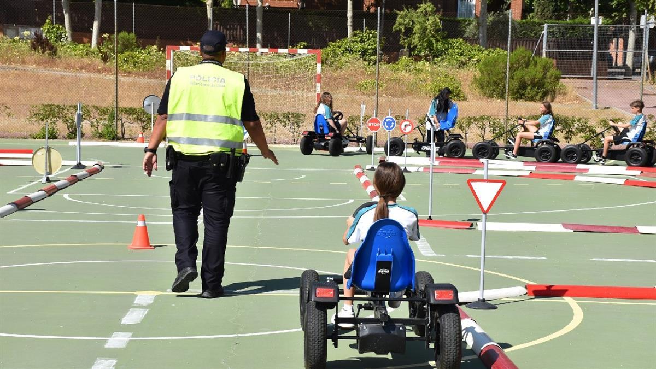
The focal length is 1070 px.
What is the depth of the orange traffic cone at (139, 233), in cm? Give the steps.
Edges: (141, 214), (141, 249)
True size ≈ 37.6 cm
Size in pixels = 249 - 214 = 35 px
Distance from the camera = focal length * true size / size in pixels = 1070 * 37.6 / 35 = 1149.5 cm
